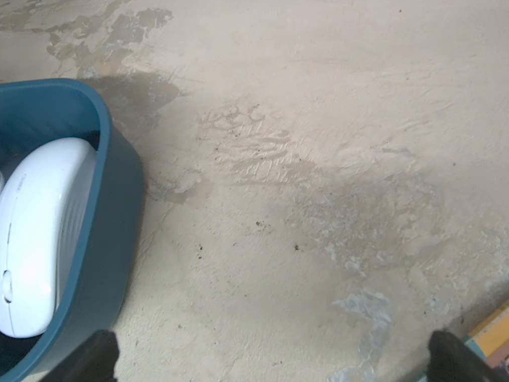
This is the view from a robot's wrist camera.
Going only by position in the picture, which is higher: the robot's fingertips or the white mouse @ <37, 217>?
The white mouse @ <37, 217>.
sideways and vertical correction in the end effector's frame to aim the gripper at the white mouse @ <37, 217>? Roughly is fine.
13 cm left, then 2 cm down.
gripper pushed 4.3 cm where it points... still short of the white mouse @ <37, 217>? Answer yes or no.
Yes.
